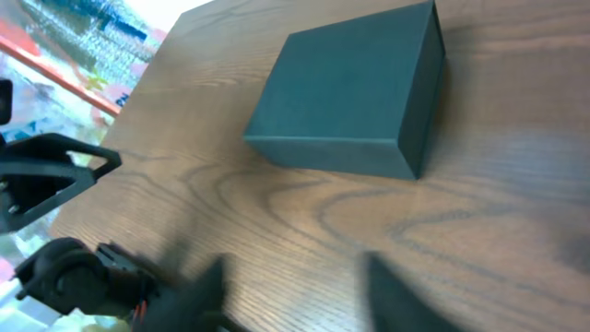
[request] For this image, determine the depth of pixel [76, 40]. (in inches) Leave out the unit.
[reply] 40
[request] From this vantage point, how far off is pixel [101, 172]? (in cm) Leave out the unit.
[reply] 31
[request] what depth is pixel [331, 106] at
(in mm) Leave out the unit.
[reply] 323
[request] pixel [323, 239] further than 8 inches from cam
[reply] Yes.
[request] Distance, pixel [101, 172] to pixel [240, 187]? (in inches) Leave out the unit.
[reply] 8
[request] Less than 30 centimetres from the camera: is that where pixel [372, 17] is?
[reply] No.
